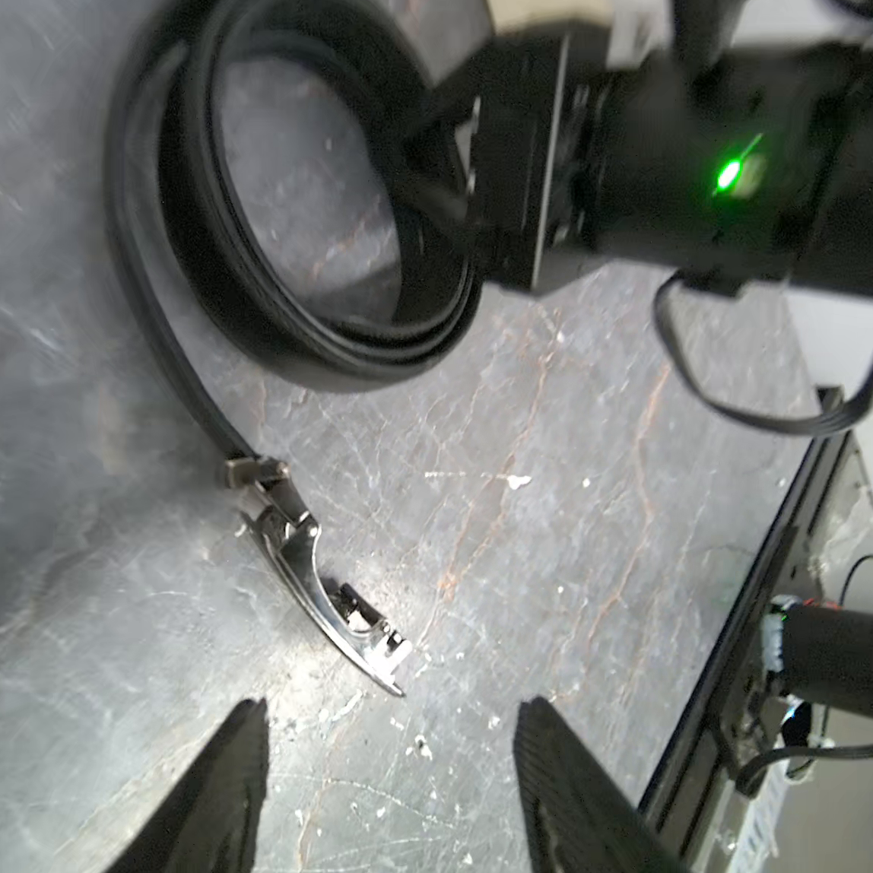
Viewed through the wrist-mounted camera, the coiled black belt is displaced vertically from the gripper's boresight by 13 centimetres up.
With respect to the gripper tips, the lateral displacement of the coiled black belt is 4 centimetres left.
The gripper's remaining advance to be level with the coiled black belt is 15 centimetres.
